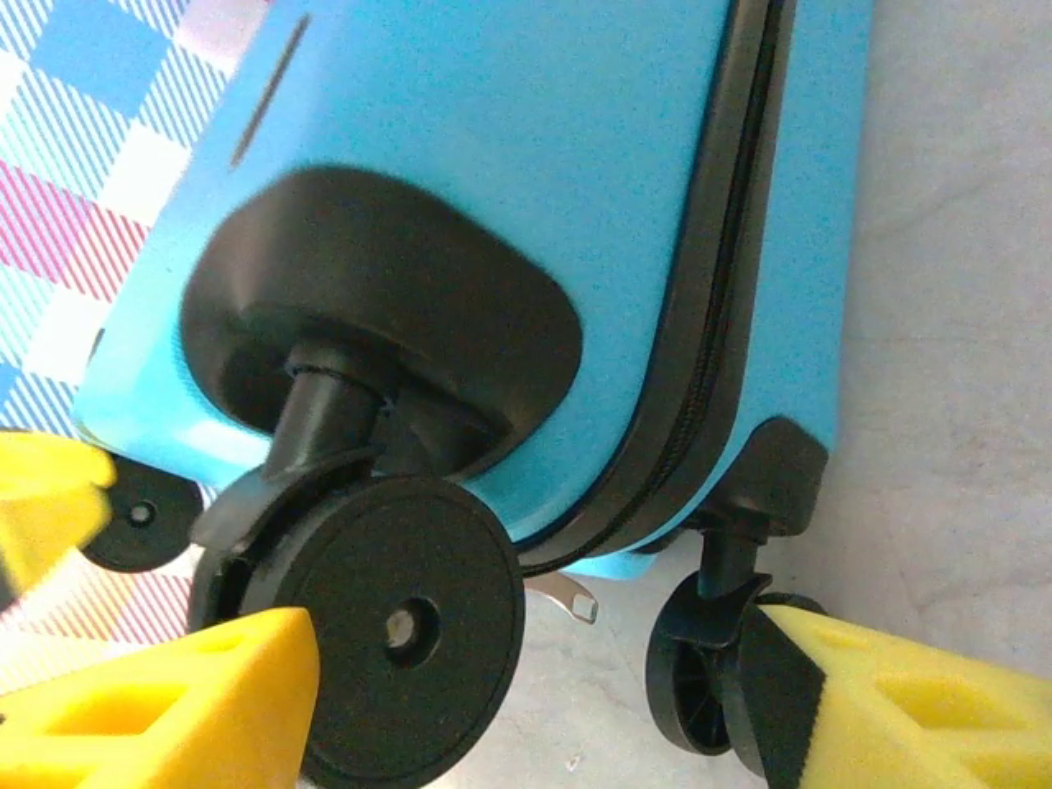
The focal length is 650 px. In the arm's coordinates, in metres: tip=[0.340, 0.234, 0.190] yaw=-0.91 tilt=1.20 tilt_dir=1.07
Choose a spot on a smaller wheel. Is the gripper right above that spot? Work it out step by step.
Smaller wheel: pixel (699, 674)
Spot straight below the gripper: (941, 727)
Error right in the picture ≈ -0.050 m
Error up in the picture ≈ 0.016 m
Picture right, in the arm's axes = (cos(yaw), sin(yaw)) = (cos(-0.91), sin(-0.91)) = (0.614, -0.790)
Picture up, in the arm's axes = (-sin(yaw), cos(yaw)) = (0.790, 0.614)
Move = error right * picture right + error up * picture up = -0.050 * (0.614, -0.790) + 0.016 * (0.790, 0.614) = (-0.018, 0.049) m
Target = tip + move = (0.340, 0.234) + (-0.018, 0.049) = (0.322, 0.283) m
Length of the move = sqrt((-0.018)^2 + 0.049^2) = 0.052 m
Lined up (within 0.02 m)? 0.052 >= 0.02, so no
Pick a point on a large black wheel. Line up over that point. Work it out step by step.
Large black wheel: pixel (395, 632)
Spot straight below the gripper: (941, 727)
Error right in the picture ≈ -0.031 m
Error up in the picture ≈ 0.007 m
Picture right, in the arm's axes = (cos(yaw), sin(yaw)) = (cos(-0.91), sin(-0.91)) = (0.614, -0.790)
Picture up, in the arm's axes = (-sin(yaw), cos(yaw)) = (0.790, 0.614)
Move = error right * picture right + error up * picture up = -0.031 * (0.614, -0.790) + 0.007 * (0.790, 0.614) = (-0.014, 0.029) m
Target = tip + move = (0.340, 0.234) + (-0.014, 0.029) = (0.326, 0.263) m
Length of the move = sqrt((-0.014)^2 + 0.029^2) = 0.032 m
Lined up already (within 0.02 m)? 0.032 >= 0.02, so no
